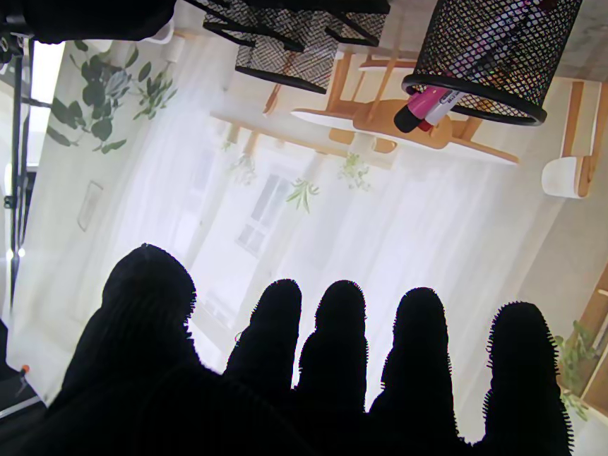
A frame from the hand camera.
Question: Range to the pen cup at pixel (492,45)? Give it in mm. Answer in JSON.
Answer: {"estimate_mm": 212}

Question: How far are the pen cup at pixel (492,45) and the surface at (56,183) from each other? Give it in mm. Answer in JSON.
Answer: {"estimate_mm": 1287}

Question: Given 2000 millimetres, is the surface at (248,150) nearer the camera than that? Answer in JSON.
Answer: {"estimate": true}

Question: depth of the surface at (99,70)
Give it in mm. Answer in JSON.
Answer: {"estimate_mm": 1130}

